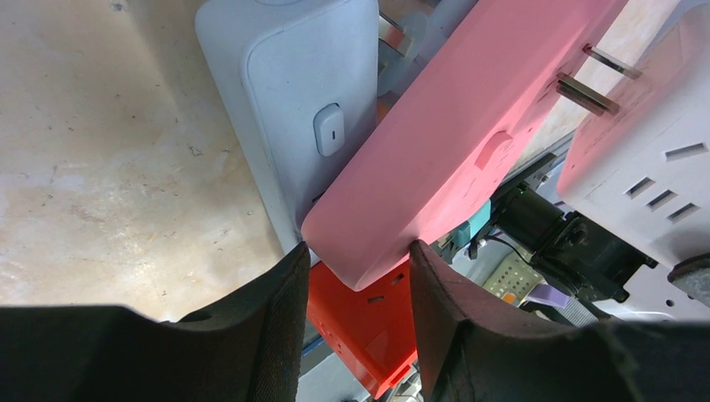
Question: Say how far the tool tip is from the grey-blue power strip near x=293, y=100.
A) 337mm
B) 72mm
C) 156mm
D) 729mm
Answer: B)

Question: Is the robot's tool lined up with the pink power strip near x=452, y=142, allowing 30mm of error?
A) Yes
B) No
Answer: B)

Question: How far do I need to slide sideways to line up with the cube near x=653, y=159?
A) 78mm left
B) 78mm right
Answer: B)

